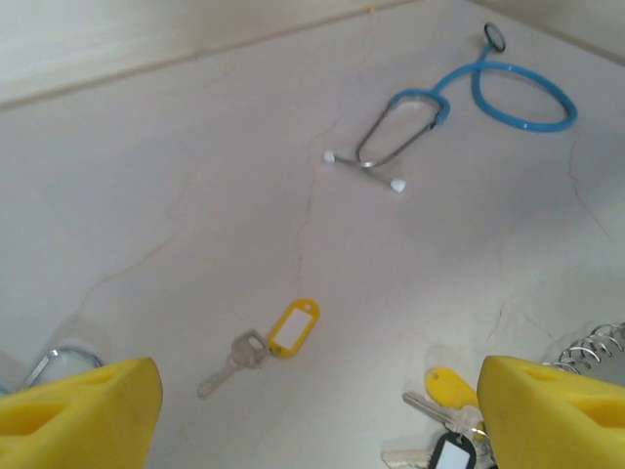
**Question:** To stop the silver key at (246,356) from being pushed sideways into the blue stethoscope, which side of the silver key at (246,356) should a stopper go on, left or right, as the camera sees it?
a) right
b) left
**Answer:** a

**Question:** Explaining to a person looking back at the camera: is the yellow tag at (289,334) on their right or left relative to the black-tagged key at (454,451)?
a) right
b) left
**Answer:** a

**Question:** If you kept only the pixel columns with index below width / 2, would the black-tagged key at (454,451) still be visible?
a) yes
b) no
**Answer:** b

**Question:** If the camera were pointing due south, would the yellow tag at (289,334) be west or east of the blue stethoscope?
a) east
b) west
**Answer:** a

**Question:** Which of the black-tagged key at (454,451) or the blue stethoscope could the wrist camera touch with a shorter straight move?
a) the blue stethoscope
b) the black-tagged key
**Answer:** b

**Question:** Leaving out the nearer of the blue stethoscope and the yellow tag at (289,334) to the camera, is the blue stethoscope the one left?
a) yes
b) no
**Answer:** a

